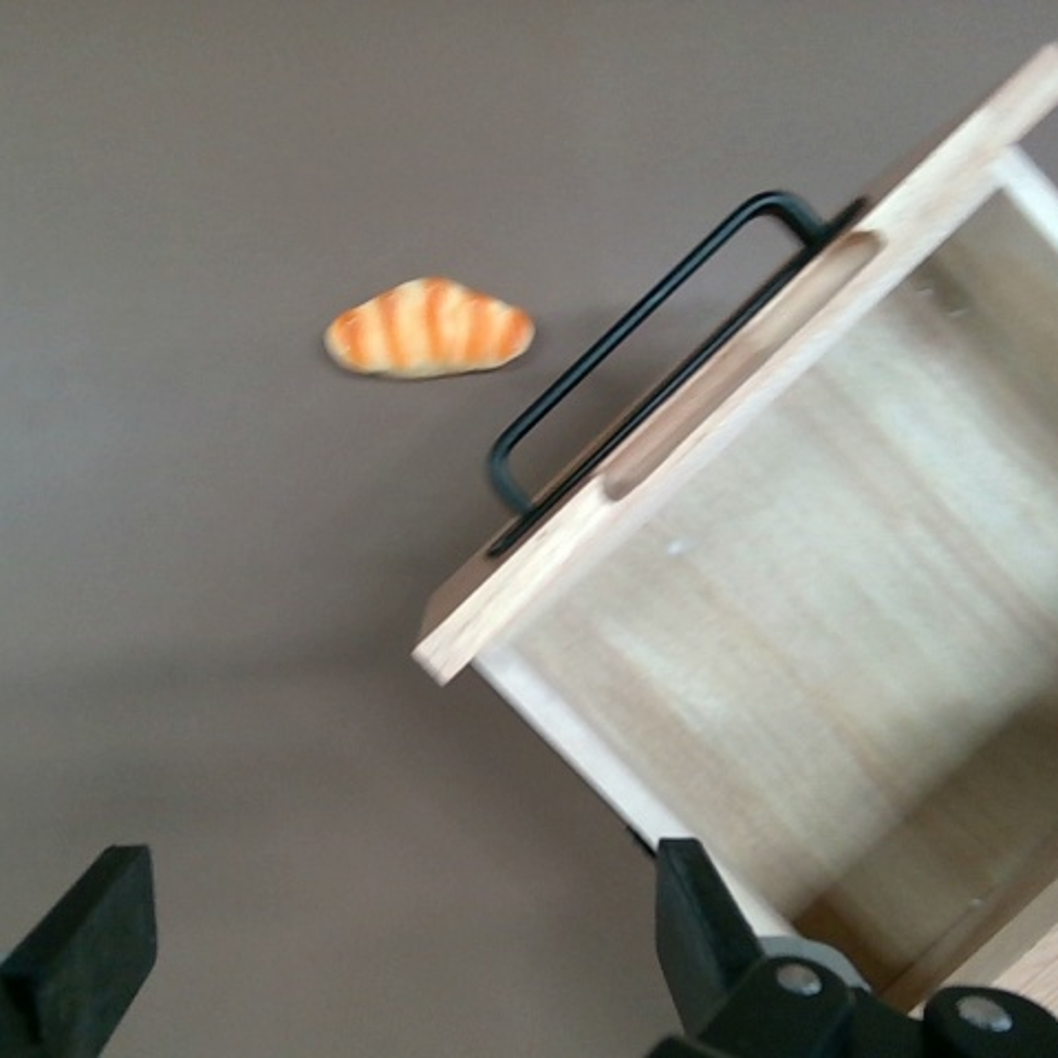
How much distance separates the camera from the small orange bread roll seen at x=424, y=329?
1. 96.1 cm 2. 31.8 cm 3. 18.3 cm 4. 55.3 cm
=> 4
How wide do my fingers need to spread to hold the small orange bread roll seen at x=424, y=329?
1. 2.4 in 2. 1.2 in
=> 1
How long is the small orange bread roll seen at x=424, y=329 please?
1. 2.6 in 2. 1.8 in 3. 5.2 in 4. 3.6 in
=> 3
